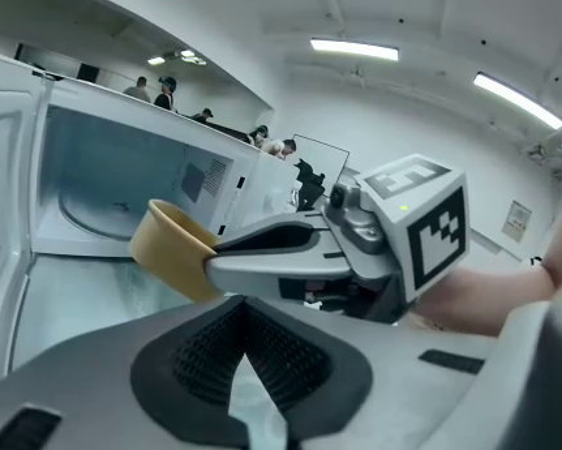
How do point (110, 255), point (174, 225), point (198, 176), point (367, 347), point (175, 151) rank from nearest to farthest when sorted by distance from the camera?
point (367, 347) < point (174, 225) < point (110, 255) < point (198, 176) < point (175, 151)

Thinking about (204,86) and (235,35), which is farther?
(204,86)

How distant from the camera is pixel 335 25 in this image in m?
2.076

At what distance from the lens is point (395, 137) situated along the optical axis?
3136mm

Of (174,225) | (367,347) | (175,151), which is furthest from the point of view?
(175,151)

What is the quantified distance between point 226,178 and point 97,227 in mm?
237

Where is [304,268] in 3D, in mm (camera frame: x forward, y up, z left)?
(126, -27, -15)

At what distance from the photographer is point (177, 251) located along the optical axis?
0.140 m

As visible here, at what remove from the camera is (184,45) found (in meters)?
1.802

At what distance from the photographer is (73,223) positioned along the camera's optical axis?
206 mm

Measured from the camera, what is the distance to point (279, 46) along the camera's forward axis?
301.3 centimetres

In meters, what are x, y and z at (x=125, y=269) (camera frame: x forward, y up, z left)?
(0.261, -0.080, 0.248)

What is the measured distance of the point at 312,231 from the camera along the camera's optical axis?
0.166 m

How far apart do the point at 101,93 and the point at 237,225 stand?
12.19 inches

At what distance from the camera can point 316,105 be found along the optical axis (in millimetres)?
3583

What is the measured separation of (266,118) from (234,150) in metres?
4.298

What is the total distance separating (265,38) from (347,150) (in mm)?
2588

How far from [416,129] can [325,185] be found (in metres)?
1.937

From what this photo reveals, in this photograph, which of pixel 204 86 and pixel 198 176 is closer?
pixel 198 176

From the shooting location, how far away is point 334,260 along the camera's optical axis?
13.0cm

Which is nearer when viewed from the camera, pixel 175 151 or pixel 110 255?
pixel 110 255

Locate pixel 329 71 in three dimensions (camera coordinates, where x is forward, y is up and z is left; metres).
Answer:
(3.103, 2.853, -1.029)

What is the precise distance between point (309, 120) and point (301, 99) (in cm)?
53.9
